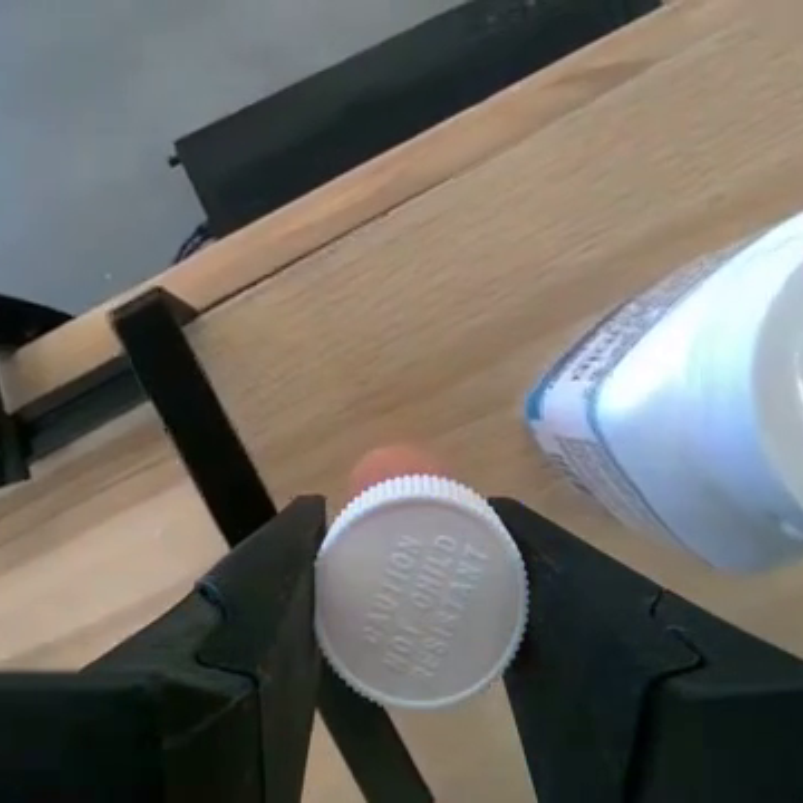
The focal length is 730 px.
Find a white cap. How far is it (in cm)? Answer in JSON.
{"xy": [422, 587], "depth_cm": 8.9}
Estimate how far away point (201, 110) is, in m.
1.163
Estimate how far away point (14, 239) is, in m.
1.181
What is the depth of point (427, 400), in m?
0.160
